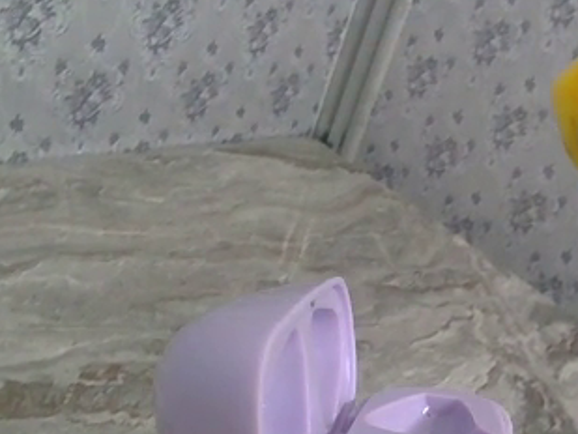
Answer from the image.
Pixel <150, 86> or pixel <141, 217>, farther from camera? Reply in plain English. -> The more distant is pixel <150, 86>.
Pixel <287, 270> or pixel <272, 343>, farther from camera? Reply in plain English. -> The more distant is pixel <287, 270>.
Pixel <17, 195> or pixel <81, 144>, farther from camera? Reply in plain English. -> The more distant is pixel <81, 144>.
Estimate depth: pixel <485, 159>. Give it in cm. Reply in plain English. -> Around 74.3 cm.
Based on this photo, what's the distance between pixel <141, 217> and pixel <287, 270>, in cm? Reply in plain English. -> Somewhere around 11.0 cm.
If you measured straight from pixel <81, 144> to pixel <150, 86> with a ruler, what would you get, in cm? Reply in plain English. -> approx 7.6 cm
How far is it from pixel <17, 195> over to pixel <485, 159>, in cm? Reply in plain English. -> About 44.3 cm.
